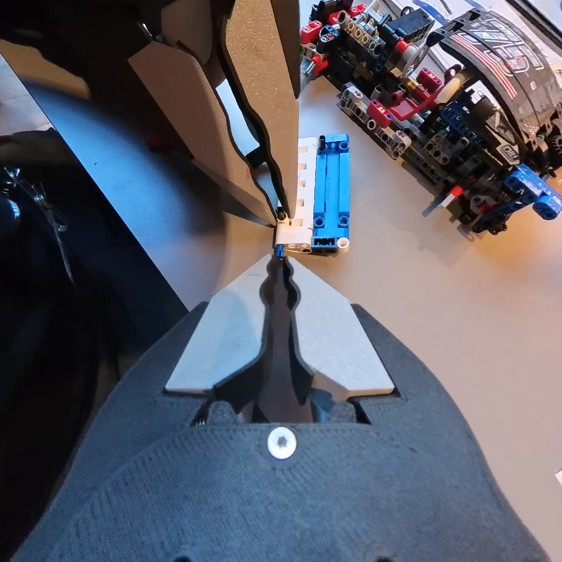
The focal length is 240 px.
[request] What's the 3D distance the spot at pixel (524, 512) to the spot at pixel (130, 323)? Measure in mm. Answer in a sentence.
[reply] The spot at pixel (524, 512) and the spot at pixel (130, 323) are 304 millimetres apart.
[request] Find the depth of the spot at pixel (229, 340). Measure in mm. Answer in a sentence.
[reply] From the viewpoint of this photo, the spot at pixel (229, 340) is 79 millimetres away.
[request] The spot at pixel (130, 323) and the spot at pixel (381, 4): which is further from the camera? Answer in a sentence.
[reply] Comparing how far the spot at pixel (130, 323) and the spot at pixel (381, 4) are from the camera, the farther is the spot at pixel (381, 4).
[request] Looking at this photo, what's the depth of the spot at pixel (524, 512)? Measure in mm. Answer in a sentence.
[reply] The distance between the lens and the spot at pixel (524, 512) is 140 millimetres.
